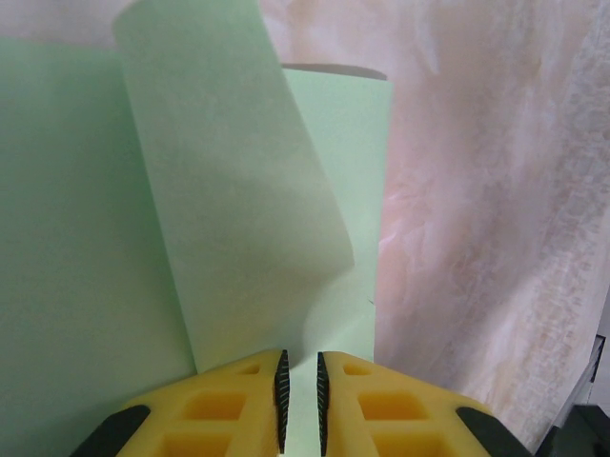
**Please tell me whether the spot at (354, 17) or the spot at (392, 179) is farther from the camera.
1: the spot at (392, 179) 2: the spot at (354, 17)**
1

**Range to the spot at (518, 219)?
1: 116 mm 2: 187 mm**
2

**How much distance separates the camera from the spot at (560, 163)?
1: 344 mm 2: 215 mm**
2

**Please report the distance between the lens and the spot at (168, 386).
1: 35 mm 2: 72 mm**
2

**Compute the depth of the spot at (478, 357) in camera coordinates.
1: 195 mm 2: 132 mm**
1

